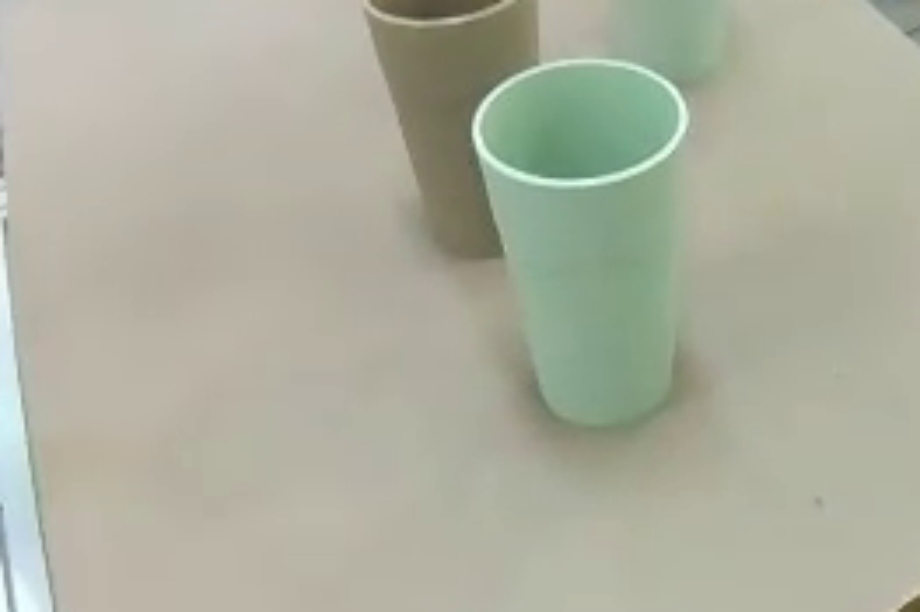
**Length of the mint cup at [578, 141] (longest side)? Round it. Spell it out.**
Seventeen centimetres

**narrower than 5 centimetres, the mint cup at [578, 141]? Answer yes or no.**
No

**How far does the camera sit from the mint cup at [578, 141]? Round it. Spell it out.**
Fifty-five centimetres

